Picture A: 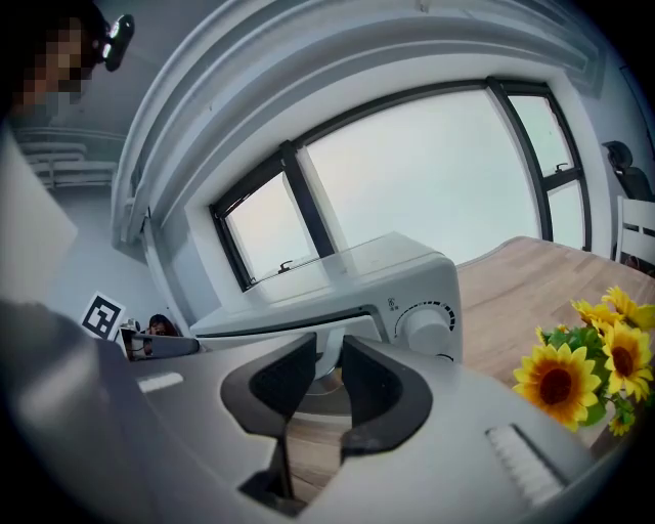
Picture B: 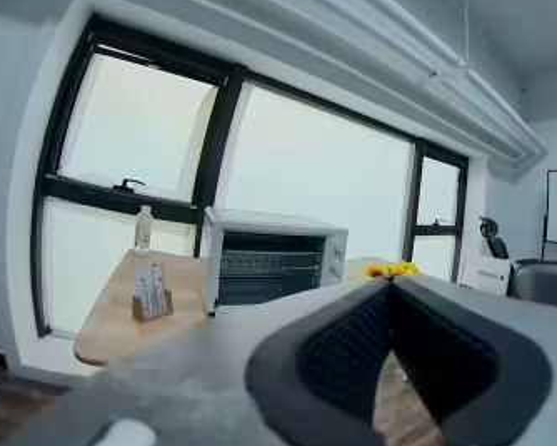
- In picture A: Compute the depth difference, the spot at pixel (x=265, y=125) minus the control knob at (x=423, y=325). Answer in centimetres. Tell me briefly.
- Approximately 54.9 centimeters.
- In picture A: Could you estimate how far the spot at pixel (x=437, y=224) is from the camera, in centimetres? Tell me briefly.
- It's 82.8 centimeters away.
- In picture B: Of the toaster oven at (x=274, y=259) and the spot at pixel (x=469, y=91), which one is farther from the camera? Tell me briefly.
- The spot at pixel (x=469, y=91), by depth.
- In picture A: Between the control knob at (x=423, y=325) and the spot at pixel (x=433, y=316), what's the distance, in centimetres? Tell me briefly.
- About 1.1 centimeters apart.
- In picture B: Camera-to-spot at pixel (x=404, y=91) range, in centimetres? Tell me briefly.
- 149.0 centimeters or so.
